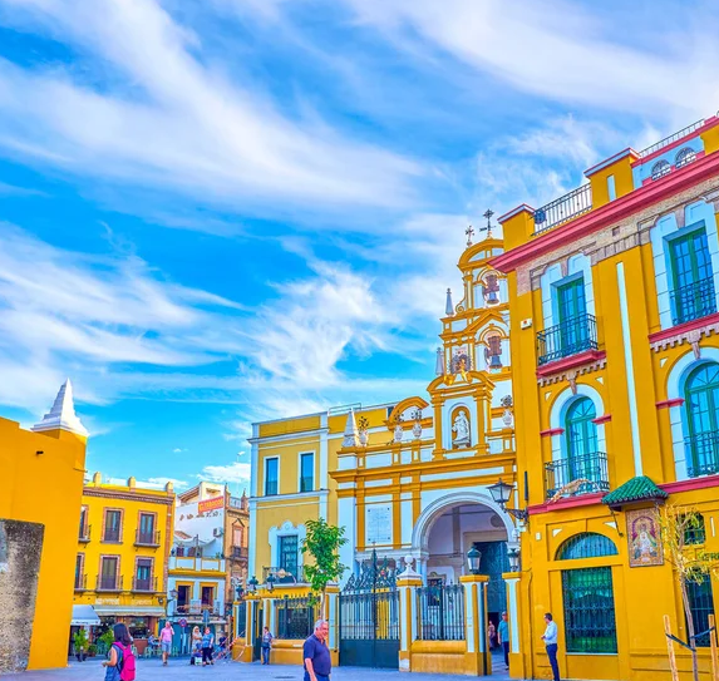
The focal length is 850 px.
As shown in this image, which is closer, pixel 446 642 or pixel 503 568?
pixel 446 642

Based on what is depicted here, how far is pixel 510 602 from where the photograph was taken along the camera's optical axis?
20777 millimetres

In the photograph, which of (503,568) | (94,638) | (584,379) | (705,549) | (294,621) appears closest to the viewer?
(705,549)

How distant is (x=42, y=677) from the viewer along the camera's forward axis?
1936 centimetres

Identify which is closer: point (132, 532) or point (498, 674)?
point (498, 674)

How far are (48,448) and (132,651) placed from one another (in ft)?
41.3

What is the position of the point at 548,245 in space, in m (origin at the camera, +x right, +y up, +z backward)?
(4.94, 2.49, -22.07)

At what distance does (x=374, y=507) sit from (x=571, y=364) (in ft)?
50.3

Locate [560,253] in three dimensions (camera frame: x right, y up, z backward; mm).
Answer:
(5196, 2240, -21895)

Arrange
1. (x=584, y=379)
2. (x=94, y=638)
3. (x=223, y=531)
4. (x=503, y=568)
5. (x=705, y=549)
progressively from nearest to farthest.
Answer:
(x=705, y=549)
(x=584, y=379)
(x=503, y=568)
(x=94, y=638)
(x=223, y=531)

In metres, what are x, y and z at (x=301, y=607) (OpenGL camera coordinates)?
(-1.81, -8.37, -26.45)

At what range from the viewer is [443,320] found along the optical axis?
118 ft

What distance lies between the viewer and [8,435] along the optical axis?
2116cm

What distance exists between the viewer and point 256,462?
134ft

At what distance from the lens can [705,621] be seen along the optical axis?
1695 centimetres

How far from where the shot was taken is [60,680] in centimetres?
1882

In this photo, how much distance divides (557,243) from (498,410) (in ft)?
39.1

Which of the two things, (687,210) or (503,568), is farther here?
(503,568)

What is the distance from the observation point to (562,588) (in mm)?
19872

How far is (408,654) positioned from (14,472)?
11.2 meters

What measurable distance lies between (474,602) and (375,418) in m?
18.1

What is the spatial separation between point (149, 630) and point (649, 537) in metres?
39.3

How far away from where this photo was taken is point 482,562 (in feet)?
109
